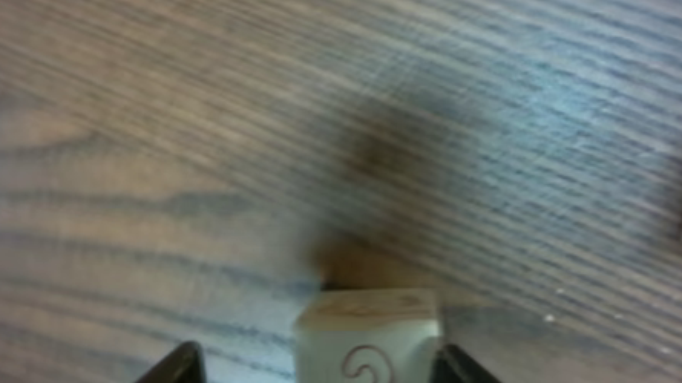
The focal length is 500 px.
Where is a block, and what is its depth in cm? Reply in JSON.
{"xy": [370, 333], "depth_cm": 9.5}
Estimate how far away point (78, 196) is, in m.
0.146
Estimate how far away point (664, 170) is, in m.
0.114
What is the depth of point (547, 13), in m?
0.118
